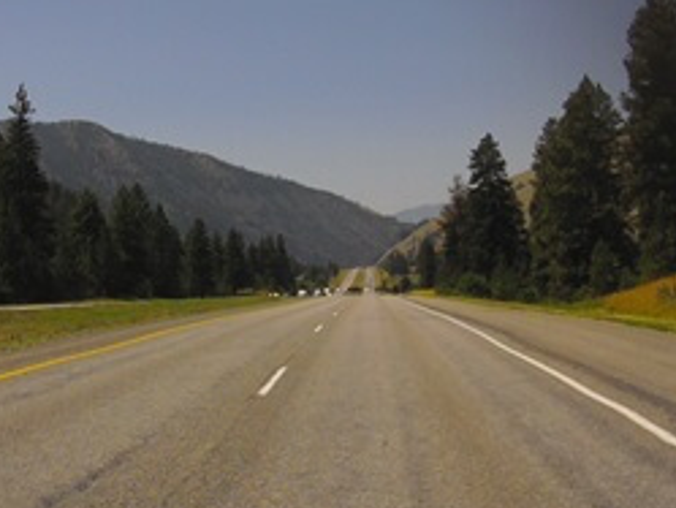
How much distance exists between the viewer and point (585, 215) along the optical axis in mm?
57332

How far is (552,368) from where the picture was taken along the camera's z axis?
46.8ft

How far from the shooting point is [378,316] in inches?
1484

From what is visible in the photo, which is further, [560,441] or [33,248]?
[33,248]

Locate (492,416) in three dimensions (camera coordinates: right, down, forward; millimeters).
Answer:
(1648, 1747, 9284)

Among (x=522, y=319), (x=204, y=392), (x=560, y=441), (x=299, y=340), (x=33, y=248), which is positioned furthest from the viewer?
(x=33, y=248)

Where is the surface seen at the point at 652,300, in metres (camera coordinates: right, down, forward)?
(13.51, 1.95, 37.40)

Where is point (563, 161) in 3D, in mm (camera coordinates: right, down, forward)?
(15310, -6378, 58597)

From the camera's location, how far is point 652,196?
160 ft

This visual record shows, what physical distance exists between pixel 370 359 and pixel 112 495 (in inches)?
423

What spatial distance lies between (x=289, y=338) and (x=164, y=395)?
11.5m

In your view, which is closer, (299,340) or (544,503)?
(544,503)

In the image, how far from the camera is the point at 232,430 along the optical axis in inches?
330

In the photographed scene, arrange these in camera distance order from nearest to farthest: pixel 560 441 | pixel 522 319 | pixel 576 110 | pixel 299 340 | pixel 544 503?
pixel 544 503 → pixel 560 441 → pixel 299 340 → pixel 522 319 → pixel 576 110

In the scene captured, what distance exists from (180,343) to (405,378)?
9308 millimetres

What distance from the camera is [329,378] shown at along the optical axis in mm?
13089

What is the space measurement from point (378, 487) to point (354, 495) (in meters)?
0.30

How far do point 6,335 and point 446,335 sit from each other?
14147 mm

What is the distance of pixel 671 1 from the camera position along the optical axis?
4963 cm

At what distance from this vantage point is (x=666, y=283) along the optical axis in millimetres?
37572

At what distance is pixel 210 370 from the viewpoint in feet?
46.3

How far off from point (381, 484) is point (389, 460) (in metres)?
0.88

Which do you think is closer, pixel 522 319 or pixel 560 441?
pixel 560 441
